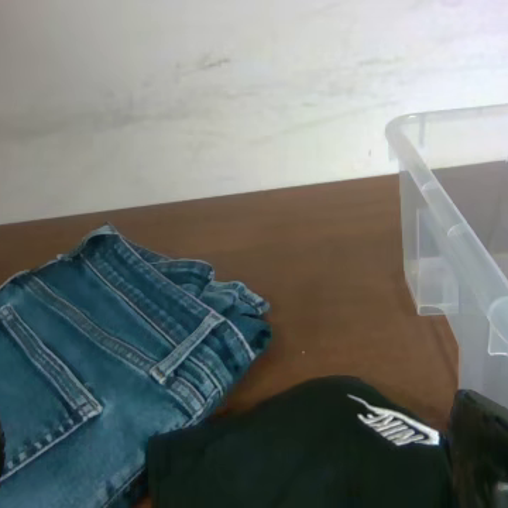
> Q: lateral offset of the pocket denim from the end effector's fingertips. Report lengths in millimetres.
Left 86 millimetres.
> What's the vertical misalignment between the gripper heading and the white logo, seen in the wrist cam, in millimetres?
Down 104 millimetres.
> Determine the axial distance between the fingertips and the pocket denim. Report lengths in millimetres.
198 millimetres.
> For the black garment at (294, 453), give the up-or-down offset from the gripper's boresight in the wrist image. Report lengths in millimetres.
Down 119 millimetres.
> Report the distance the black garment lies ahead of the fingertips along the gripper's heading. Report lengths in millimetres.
92 millimetres.
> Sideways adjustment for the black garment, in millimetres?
Right 33 millimetres.
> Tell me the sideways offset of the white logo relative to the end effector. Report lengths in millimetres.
Right 81 millimetres.
